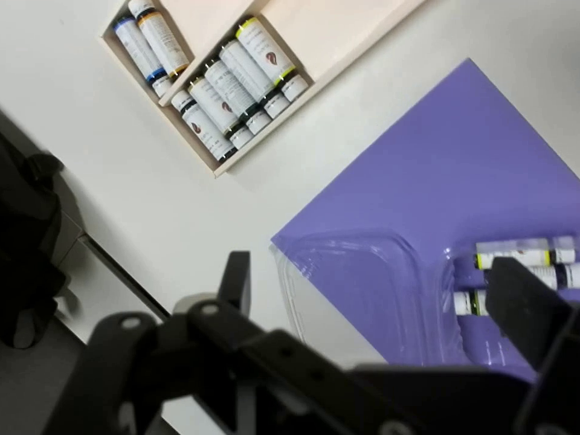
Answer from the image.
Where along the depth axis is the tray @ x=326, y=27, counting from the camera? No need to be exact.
Somewhere near 0.39 m.

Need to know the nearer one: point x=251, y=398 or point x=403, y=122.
Point x=251, y=398, I think.

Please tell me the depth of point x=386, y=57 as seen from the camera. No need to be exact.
About 0.38 m from the camera.

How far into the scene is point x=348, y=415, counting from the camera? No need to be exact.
Roughly 0.07 m.

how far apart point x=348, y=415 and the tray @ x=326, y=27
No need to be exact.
Approximately 0.37 m.

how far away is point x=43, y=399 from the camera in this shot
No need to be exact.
I'd estimate 0.61 m.

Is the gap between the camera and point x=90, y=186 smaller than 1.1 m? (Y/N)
Y

